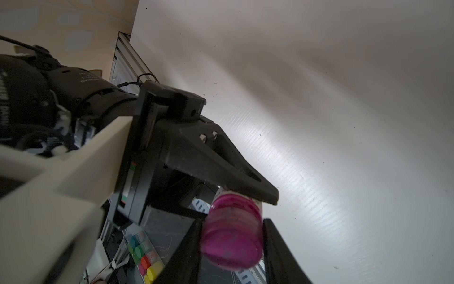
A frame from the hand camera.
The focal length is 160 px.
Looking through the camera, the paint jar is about 8.0cm away.
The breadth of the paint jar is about 3.2cm.
